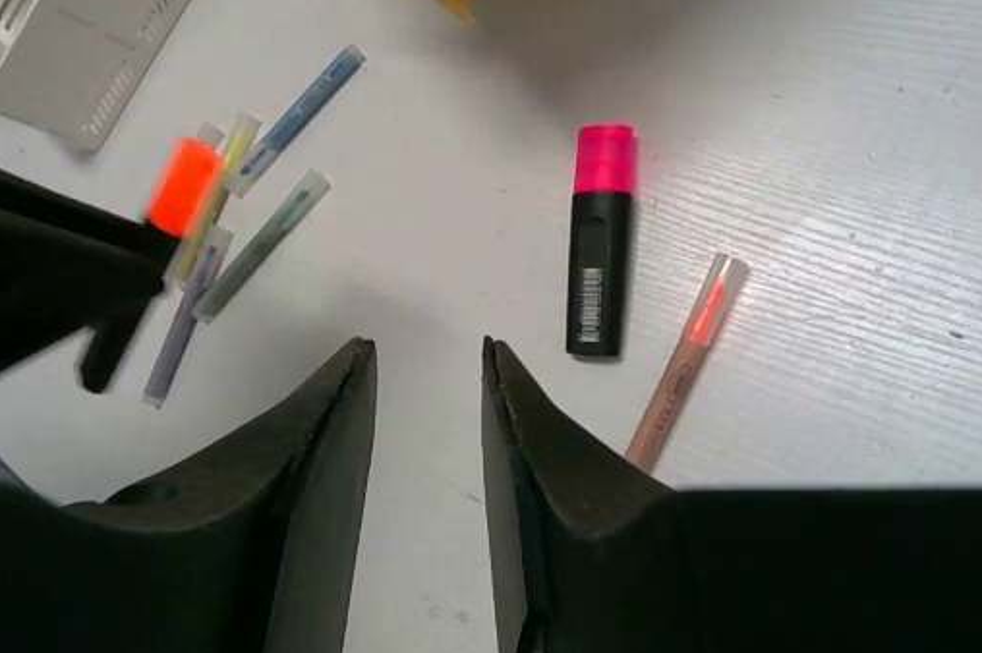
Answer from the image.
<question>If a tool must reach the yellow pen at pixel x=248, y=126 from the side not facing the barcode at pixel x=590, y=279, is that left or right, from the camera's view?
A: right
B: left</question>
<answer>B: left</answer>
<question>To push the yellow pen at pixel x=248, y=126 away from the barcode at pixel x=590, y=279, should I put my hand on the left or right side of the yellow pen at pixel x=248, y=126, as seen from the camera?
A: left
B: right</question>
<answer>B: right</answer>
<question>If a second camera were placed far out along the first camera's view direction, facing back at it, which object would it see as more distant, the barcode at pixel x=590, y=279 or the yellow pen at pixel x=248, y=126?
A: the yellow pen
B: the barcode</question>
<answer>B: the barcode</answer>
